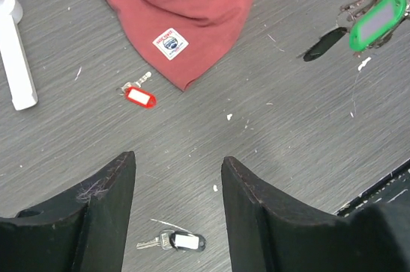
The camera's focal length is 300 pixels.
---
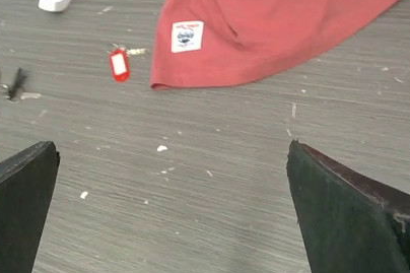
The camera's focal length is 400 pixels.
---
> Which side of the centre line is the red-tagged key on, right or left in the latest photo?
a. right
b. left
b
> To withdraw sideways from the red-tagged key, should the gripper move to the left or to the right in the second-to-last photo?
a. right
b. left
a
